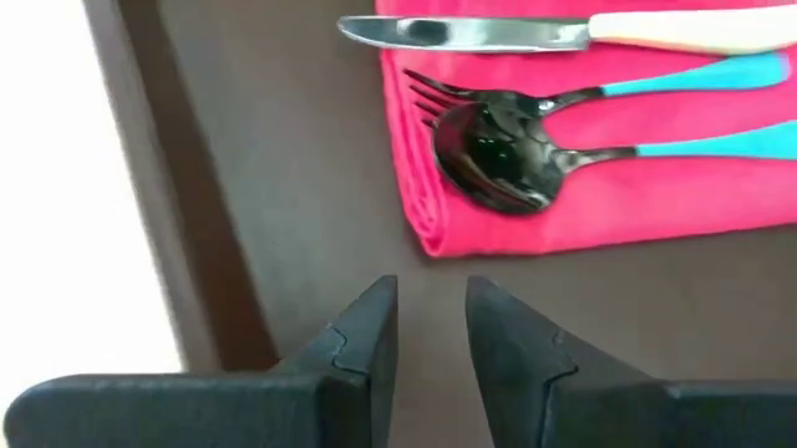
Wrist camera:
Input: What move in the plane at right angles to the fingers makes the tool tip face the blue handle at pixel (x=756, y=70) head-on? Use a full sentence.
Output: The gripper is lined up with the blue handle at pixel (x=756, y=70) once it moves 156 millimetres right and 61 millimetres up.
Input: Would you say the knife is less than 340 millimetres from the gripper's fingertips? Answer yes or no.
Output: yes
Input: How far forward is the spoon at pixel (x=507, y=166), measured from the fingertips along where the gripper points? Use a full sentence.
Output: The fingertips would come level with the spoon at pixel (x=507, y=166) after a forward move of 45 millimetres.
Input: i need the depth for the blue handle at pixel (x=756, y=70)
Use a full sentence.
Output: The depth of the blue handle at pixel (x=756, y=70) is 187 millimetres.
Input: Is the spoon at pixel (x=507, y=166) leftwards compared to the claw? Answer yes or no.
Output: no
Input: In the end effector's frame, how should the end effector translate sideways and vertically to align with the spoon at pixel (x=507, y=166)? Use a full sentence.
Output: To center the spoon at pixel (x=507, y=166) on the tool axis, the gripper moves 27 millimetres right and 27 millimetres up.
